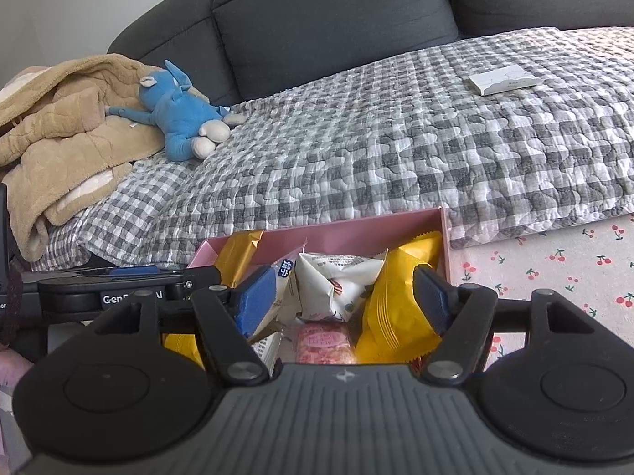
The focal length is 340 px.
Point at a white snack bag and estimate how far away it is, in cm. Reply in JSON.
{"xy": [332, 282], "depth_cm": 22.7}
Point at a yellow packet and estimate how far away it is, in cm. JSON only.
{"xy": [398, 334], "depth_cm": 18.6}
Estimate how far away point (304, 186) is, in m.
0.366
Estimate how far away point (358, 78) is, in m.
0.654
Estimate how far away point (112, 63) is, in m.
0.760
